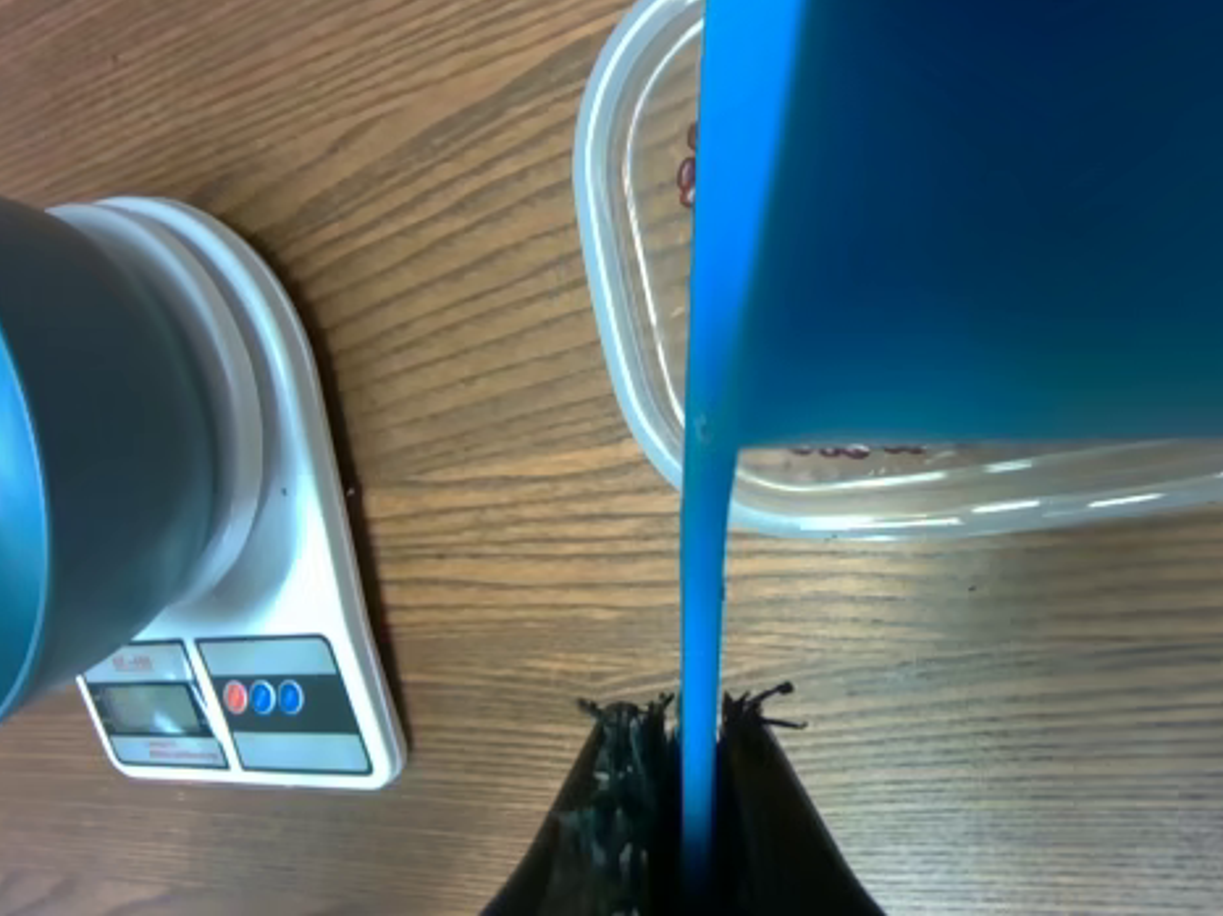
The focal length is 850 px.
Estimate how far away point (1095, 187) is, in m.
0.161
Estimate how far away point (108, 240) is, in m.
0.262
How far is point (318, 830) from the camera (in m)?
0.336
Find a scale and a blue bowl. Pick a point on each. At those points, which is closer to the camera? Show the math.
Scale: at (240, 696), depth ≈ 31.4 cm
Blue bowl: at (43, 405), depth ≈ 20.6 cm
Comparison: 20.6 < 31.4
Closer: blue bowl
